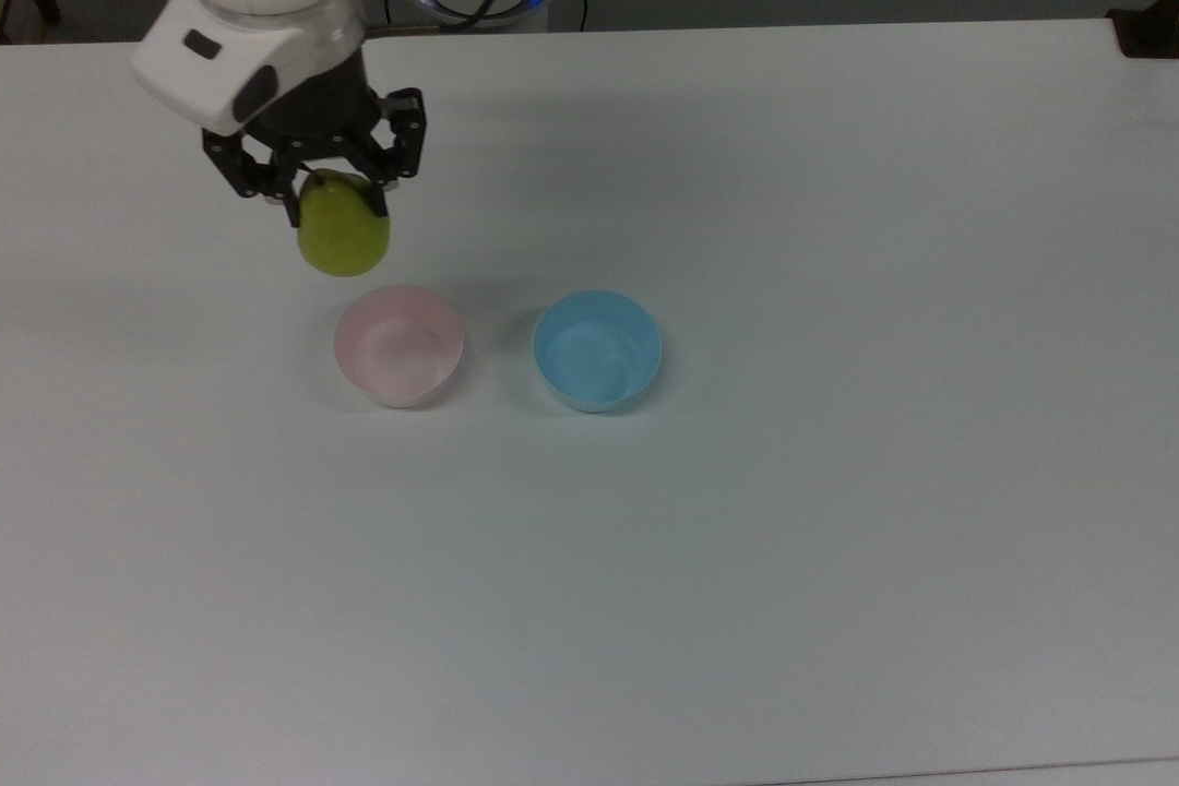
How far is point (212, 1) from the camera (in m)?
0.487
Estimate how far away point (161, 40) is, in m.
0.496
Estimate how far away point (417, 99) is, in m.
0.627
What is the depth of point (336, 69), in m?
0.547
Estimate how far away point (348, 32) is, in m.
0.522
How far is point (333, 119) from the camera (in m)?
0.573
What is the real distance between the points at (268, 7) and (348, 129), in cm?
13.9
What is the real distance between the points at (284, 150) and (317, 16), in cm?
13.4
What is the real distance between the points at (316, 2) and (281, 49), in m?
0.030
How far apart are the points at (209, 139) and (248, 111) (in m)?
0.114
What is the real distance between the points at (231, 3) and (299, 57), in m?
0.041
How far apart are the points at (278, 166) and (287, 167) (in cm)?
0.5
